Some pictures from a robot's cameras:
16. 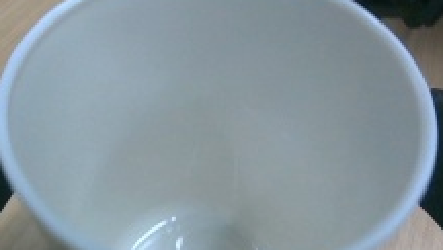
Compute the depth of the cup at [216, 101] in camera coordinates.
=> approx. 11.4 centimetres
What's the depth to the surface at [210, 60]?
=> approx. 10.4 centimetres
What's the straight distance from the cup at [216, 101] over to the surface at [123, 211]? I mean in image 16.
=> approx. 4.6 centimetres
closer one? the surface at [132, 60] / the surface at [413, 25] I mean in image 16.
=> the surface at [132, 60]
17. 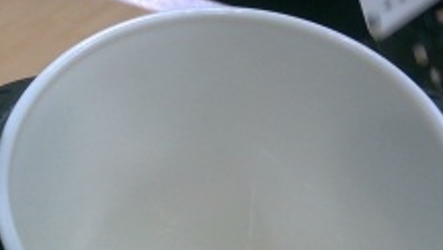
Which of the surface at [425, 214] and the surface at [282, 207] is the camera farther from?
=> the surface at [282, 207]
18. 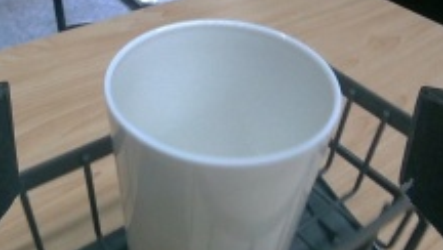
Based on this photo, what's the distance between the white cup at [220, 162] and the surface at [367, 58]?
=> approx. 34.8 centimetres
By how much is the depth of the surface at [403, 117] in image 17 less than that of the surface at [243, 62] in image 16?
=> 2.1 centimetres
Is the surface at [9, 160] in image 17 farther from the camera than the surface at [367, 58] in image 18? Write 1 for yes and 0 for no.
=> 0
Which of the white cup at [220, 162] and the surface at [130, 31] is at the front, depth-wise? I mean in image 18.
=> the white cup at [220, 162]
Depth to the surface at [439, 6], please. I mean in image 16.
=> approx. 19.9 centimetres
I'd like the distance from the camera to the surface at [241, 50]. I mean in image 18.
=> approx. 16.8 centimetres
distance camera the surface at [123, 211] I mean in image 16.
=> approx. 13.2 centimetres
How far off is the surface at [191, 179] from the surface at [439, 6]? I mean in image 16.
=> approx. 13.7 centimetres
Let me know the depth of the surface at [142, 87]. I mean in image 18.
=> approx. 16.1 centimetres
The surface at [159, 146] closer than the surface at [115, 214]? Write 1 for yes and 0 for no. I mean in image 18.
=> 1
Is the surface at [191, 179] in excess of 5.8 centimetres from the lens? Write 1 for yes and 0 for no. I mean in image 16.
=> 1
